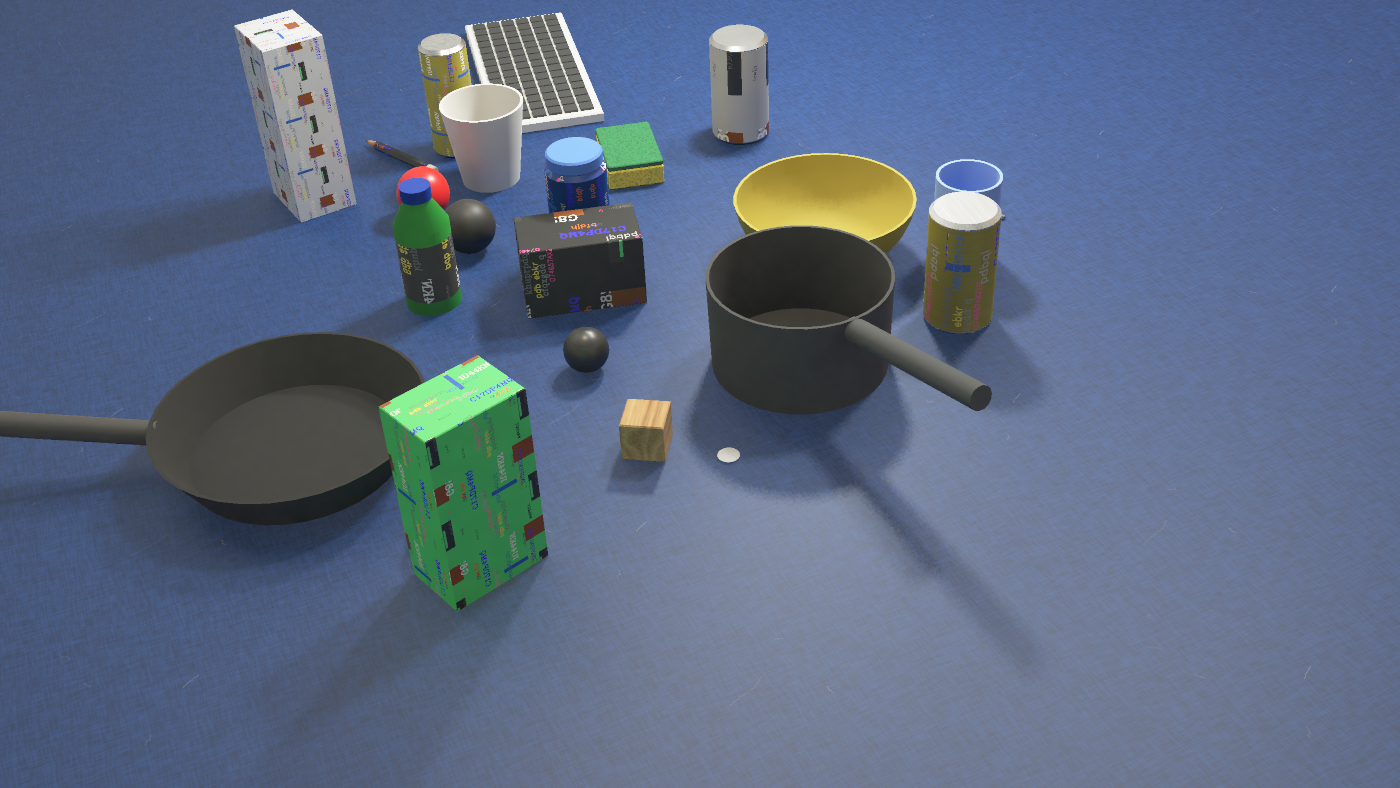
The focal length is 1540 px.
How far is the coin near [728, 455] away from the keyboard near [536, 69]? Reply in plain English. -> Straight line: 0.78 m.
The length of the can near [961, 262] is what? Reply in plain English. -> Probably 0.13 m.
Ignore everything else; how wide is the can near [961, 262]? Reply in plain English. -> 0.06 m or so.
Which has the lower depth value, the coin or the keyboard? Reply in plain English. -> The coin is the nearer one.
